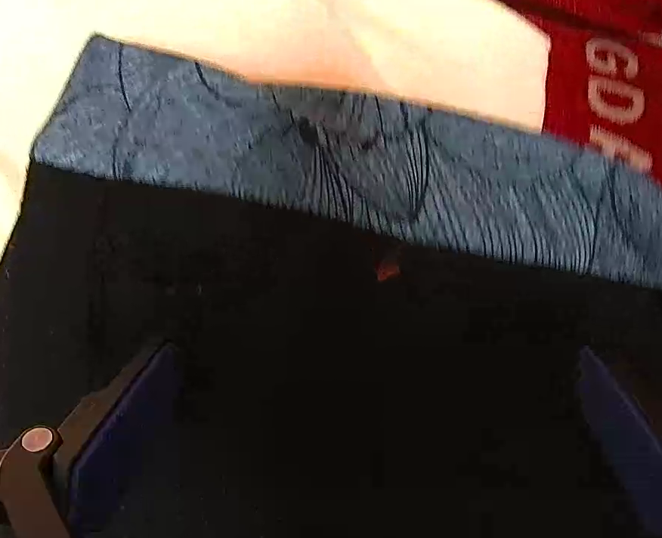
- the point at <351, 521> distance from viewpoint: 4.9 inches
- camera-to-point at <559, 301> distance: 5.5 inches
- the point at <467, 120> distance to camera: 6.4 inches
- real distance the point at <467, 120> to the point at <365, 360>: 3.7 inches
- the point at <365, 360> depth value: 5.3 inches
